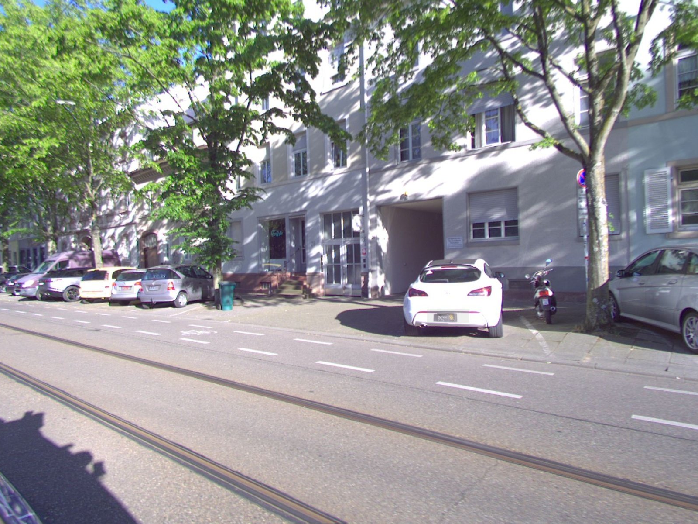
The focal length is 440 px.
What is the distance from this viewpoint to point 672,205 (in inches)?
434

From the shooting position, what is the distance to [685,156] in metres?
10.9

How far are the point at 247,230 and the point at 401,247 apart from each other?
8009mm

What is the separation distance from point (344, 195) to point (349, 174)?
823mm

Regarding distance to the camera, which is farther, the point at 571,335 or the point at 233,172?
the point at 233,172

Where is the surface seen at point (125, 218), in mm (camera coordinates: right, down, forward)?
(-15594, -2957, 29856)

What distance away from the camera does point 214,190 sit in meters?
14.2

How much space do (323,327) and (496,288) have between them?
424 cm

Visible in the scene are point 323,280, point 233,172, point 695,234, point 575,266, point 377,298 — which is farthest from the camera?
point 323,280

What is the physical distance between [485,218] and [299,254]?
29.6 ft

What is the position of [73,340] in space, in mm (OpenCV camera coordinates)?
(-5851, 1625, 9064)

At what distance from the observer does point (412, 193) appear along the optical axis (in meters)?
15.6

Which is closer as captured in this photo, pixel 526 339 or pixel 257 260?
pixel 526 339

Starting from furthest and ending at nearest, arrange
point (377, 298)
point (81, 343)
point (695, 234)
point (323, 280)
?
1. point (323, 280)
2. point (377, 298)
3. point (695, 234)
4. point (81, 343)

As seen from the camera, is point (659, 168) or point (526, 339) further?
point (659, 168)

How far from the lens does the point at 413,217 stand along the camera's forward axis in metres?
19.0

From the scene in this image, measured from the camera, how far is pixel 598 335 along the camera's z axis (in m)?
7.76

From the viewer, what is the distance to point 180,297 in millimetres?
15847

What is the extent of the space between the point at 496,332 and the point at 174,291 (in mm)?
11858

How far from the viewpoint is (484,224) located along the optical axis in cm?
1464

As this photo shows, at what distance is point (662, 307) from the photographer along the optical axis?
754 centimetres

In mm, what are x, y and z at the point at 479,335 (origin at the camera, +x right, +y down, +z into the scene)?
(2545, 1385, 8576)

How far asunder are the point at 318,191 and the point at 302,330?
9352mm
